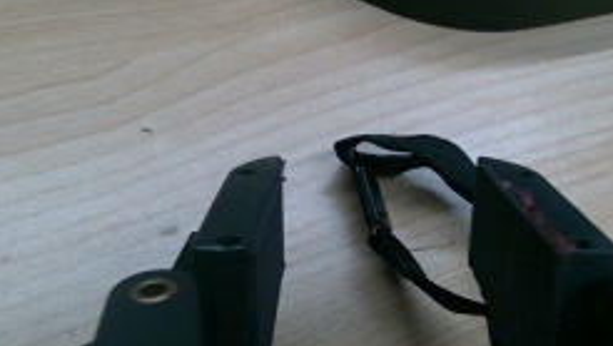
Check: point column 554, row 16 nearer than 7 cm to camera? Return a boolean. False
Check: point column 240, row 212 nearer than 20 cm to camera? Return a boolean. True
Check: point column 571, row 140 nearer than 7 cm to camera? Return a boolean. False
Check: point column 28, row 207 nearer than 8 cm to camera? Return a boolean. False
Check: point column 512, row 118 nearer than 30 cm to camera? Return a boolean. True
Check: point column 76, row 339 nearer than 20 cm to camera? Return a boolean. True
